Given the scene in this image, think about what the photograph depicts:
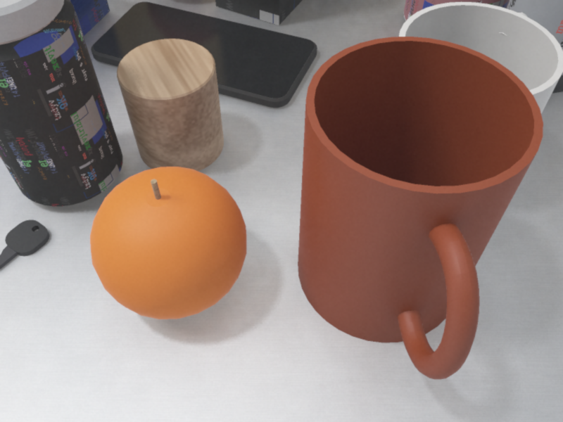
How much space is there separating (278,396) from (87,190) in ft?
0.499

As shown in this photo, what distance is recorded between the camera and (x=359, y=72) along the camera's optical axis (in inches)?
8.77

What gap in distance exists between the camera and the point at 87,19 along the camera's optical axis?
0.403 meters

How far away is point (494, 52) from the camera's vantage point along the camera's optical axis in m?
0.298

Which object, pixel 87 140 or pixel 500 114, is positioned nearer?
pixel 500 114

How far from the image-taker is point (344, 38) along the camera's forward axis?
0.405 meters

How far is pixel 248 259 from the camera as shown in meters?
0.282

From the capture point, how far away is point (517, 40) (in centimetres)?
28.4

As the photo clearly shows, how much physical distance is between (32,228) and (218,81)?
0.496 feet

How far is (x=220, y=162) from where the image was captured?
325 millimetres

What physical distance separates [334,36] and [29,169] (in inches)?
9.58

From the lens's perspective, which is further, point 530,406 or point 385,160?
point 385,160

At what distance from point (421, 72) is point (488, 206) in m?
0.076

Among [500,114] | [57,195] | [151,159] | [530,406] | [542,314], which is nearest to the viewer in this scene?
[500,114]

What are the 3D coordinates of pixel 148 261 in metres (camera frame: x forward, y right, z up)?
(0.215, -0.053, -0.020)

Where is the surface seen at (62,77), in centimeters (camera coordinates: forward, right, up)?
(24.3, -9.9, 6.1)

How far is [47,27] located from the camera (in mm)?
230
